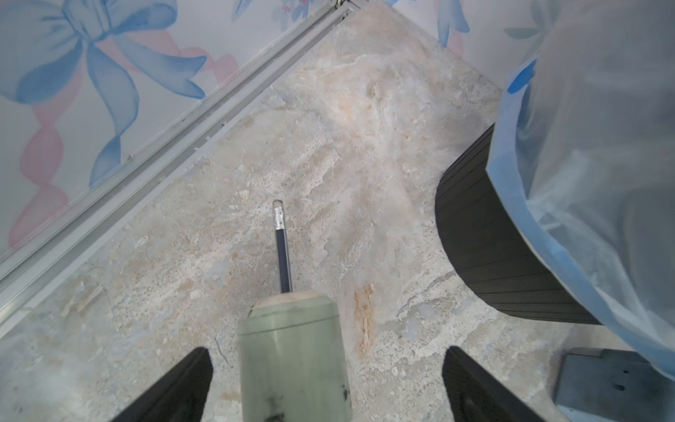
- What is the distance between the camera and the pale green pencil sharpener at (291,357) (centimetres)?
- Somewhere near 10.9 cm.
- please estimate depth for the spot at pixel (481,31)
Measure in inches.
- It's about 15.3 in away.
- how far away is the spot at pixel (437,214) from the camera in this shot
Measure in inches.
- Close to 10.6 in.
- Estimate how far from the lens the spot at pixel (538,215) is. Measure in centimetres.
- Depth: 15.3 cm.
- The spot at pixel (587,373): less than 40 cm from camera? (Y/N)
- Y
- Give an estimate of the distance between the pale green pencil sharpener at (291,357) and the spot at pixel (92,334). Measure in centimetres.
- About 15.6 cm.
